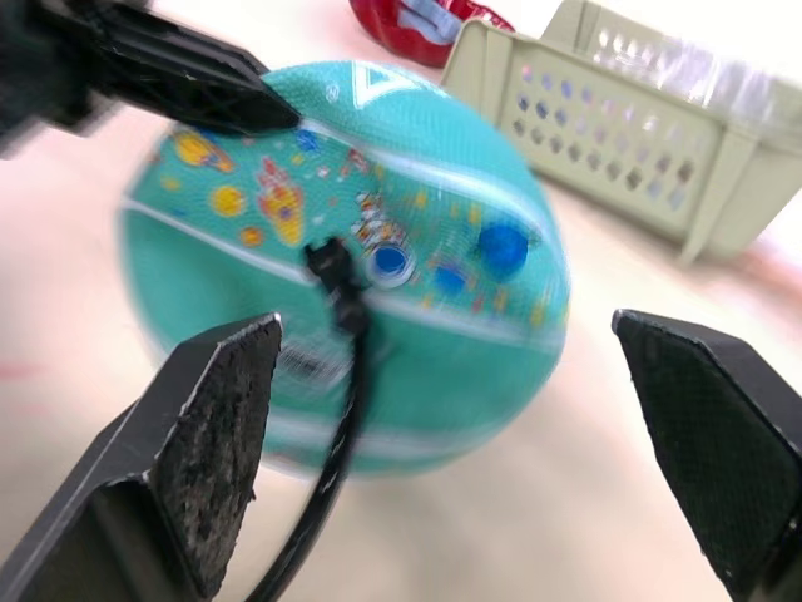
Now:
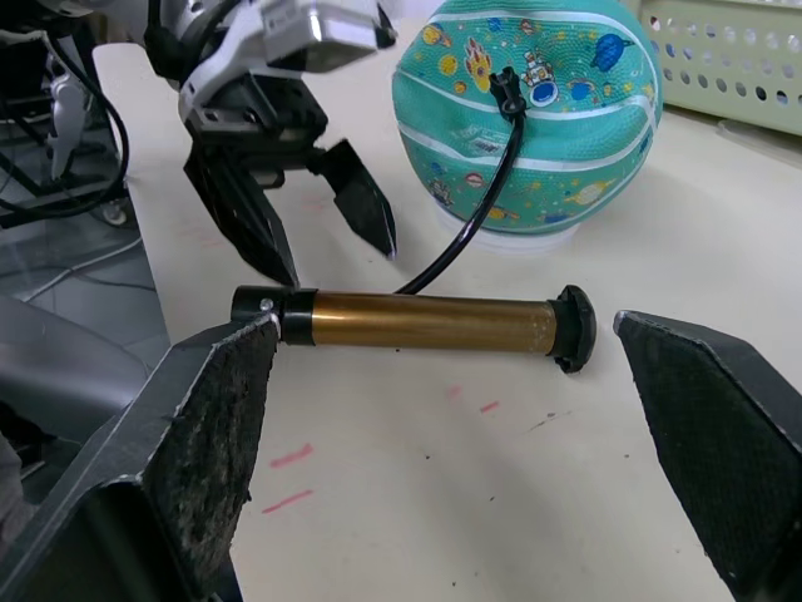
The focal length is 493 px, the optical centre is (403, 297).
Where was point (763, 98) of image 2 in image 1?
[635, 186]
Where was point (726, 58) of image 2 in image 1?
[601, 133]
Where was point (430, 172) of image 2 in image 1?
hidden
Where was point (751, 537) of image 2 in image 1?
on the gripper
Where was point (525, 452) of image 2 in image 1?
out of view
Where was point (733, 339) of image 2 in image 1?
on the gripper
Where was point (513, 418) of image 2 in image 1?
out of view
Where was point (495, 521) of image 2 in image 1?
out of view
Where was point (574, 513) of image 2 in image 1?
out of view
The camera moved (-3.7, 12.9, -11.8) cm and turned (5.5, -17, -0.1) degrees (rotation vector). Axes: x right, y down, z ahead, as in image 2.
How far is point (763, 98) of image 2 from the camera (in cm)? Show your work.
In image 1: (635, 186)
Lens distortion: small
Without the rotation = (635, 186) rotated by (-5.5, 17, 0.1) degrees = (843, 217)
Disparity in y = 217 - 98 = 119 px
Pixels from centre = 217 - 297 = -80 px
Depth = (focal length · move down - pixels from centre · move ahead) / disparity = (493 · 12.9 - (-80) · (-11.8)) / 119 = (6359.7 - 944) / 119 = 5415.7 / 119 = 45.5 cm
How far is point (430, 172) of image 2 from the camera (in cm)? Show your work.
In image 1: hidden, so can't triangulate
Estimated depth ≈ 30.6 cm
